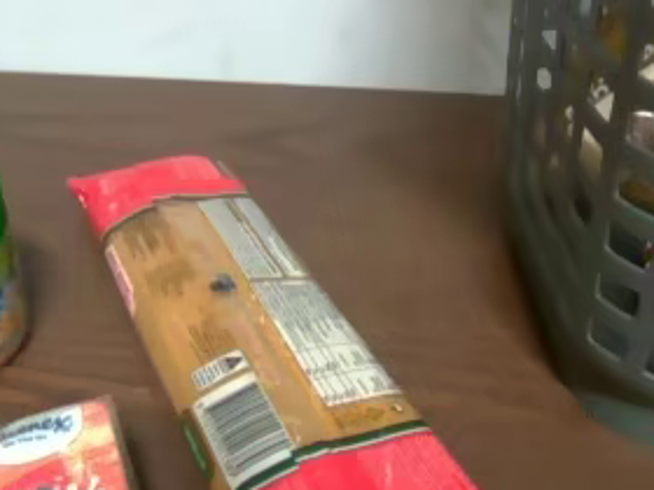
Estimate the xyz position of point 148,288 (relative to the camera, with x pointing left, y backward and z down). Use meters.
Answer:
(0.082, -0.349, 0.020)

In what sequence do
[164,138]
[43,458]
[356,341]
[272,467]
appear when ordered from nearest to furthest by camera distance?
[43,458] < [272,467] < [356,341] < [164,138]

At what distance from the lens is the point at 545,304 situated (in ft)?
1.219

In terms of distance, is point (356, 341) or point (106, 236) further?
point (106, 236)

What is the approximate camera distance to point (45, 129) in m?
0.529

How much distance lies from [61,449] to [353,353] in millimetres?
126

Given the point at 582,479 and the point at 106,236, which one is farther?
the point at 106,236

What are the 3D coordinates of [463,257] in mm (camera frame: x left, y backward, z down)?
(-76, -427, 7)

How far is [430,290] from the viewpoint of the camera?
0.399 m

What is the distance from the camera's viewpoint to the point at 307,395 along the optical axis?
0.953 ft

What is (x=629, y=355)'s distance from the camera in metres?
0.293

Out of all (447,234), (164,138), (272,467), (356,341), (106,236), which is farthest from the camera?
(164,138)

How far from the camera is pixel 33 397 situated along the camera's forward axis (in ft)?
1.058

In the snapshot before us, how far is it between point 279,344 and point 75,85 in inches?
14.54

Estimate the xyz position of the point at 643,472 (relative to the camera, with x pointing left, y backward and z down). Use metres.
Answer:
(-0.128, -0.309, 0.092)

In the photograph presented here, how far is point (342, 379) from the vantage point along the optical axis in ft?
0.988

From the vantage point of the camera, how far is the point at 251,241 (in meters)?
0.377

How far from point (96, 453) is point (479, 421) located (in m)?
0.165

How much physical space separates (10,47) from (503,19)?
391 mm

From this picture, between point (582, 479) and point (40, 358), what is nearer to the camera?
point (582, 479)

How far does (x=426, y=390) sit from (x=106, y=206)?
0.634 ft

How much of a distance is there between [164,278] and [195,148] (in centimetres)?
18.5

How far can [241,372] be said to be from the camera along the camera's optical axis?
0.982 ft
